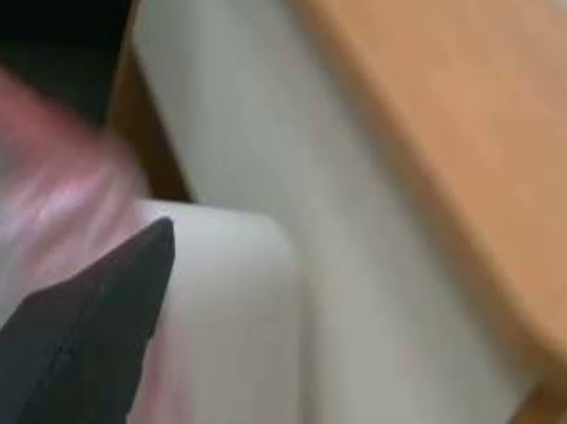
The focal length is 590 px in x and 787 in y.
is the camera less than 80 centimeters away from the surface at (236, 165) yes
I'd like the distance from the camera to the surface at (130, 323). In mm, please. Looks like 113 millimeters.
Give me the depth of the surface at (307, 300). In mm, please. Its depth is about 325 millimeters.
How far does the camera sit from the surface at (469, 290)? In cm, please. The depth is 21.3 centimeters.
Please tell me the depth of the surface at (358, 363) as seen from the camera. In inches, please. 11.5 inches.
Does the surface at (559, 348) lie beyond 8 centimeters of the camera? yes
